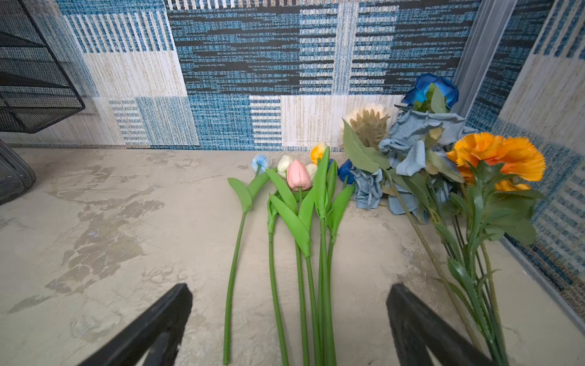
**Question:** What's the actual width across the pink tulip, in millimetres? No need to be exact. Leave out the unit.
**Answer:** 33

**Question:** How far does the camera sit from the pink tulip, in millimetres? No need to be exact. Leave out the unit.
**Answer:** 308

